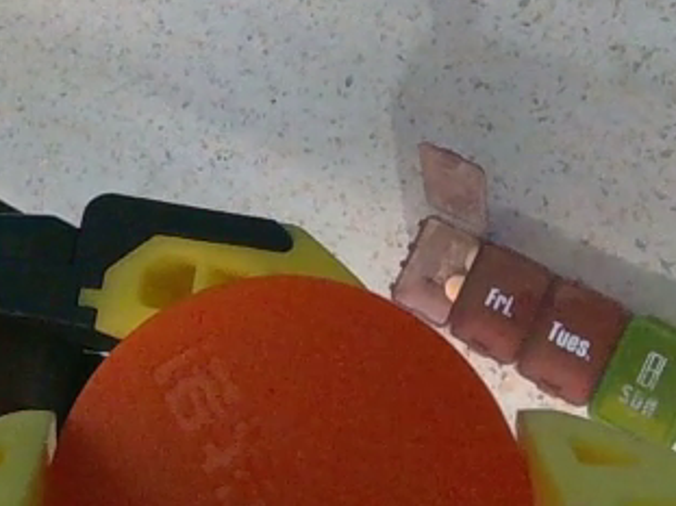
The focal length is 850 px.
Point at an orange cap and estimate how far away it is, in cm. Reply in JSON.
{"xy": [288, 474], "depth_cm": 8.0}
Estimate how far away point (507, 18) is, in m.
0.360
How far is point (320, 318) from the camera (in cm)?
8.6
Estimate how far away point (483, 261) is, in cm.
32.3
